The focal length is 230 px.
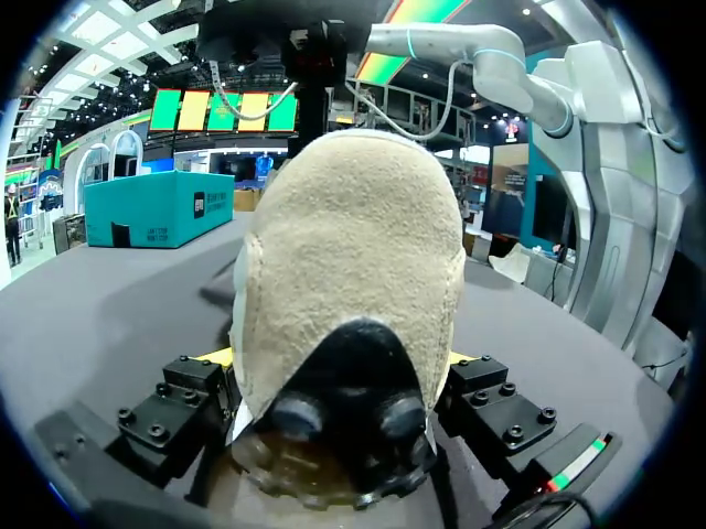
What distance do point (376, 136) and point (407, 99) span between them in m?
2.628

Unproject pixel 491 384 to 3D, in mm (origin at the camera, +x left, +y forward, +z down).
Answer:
(-53, 64, 44)

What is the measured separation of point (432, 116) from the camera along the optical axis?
201.1 cm

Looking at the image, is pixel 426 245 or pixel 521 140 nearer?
pixel 426 245

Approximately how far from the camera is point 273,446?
47 millimetres

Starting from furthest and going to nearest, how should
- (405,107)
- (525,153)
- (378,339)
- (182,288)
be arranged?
(525,153)
(405,107)
(182,288)
(378,339)

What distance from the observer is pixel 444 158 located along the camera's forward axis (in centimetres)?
239.3

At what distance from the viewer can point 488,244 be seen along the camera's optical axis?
3.672 metres

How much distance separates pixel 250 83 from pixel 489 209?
6195mm

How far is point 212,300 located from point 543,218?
1.417 meters

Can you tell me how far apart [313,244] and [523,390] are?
0.173m

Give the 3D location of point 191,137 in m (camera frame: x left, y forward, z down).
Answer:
(3.903, 4.308, -3.207)

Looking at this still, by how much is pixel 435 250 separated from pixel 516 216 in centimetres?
465.6

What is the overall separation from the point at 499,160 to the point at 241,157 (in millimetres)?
5637

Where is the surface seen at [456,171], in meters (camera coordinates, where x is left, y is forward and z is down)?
(-1.315, 2.404, -1.100)

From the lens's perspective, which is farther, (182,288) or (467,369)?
(182,288)

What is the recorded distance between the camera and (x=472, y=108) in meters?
3.359

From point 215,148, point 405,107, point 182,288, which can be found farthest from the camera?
point 215,148

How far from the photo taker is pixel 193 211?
39.4cm

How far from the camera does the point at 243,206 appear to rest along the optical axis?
9.781ft

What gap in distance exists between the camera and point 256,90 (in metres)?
4.216

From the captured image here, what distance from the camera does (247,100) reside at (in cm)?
425.2

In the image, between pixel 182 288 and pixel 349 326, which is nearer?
pixel 349 326
